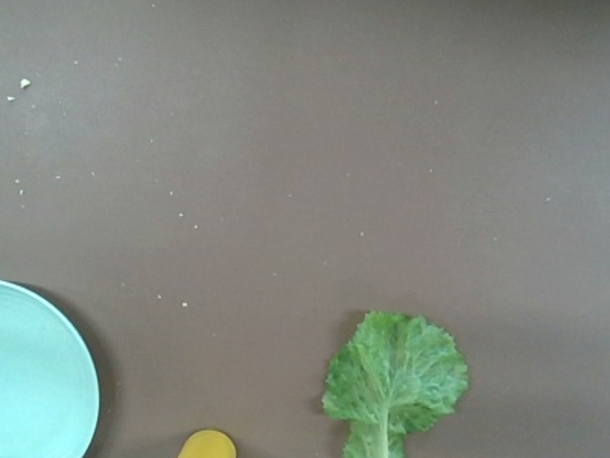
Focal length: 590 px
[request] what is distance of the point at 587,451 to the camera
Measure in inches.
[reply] Looks like 20.1in.
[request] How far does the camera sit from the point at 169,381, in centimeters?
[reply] Close to 50.9cm.
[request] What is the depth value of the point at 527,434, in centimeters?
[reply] Maybe 51.0cm.
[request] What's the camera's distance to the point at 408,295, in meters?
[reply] 0.504m from the camera.
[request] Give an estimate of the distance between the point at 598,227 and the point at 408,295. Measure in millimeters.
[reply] Around 171mm, point to point.
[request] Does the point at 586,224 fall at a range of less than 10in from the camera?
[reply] no
